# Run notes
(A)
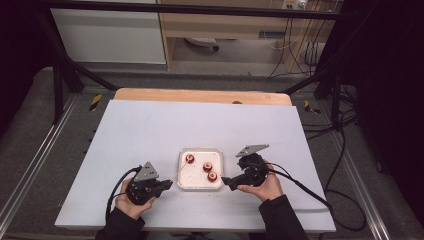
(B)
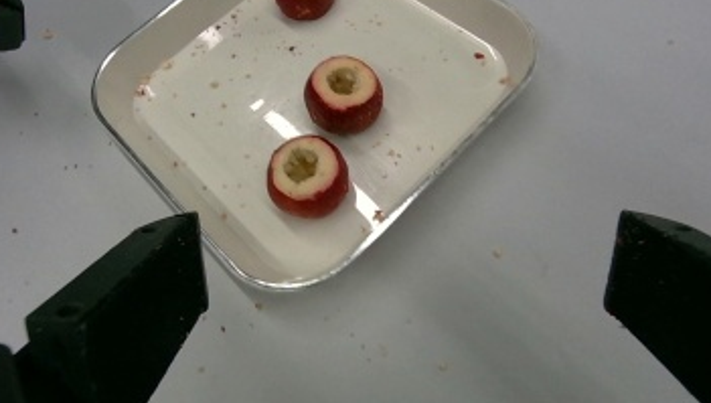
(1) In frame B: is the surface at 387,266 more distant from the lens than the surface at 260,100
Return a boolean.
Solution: false
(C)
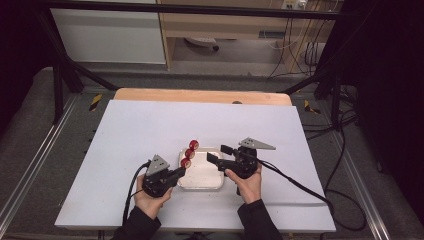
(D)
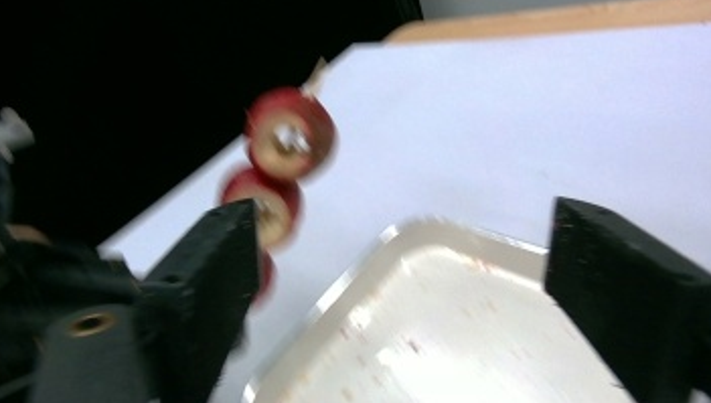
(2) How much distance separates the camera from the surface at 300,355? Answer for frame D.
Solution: 23.4 centimetres
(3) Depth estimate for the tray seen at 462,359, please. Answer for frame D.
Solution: 19.9 centimetres
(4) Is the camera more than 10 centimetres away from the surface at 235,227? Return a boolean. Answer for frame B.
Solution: true
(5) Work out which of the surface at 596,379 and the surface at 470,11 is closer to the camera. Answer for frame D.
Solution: the surface at 596,379
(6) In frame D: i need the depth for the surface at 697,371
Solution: 6.6 centimetres
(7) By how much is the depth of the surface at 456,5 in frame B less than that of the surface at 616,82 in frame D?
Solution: 10.7 centimetres
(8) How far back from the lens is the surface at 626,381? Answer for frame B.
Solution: 13.9 centimetres
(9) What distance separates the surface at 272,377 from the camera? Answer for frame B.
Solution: 15.5 centimetres
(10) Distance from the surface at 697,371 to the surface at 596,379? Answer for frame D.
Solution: 11.7 centimetres
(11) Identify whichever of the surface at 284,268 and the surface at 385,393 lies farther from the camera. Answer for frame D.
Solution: the surface at 284,268
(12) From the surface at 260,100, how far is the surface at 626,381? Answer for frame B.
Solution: 17.5 centimetres
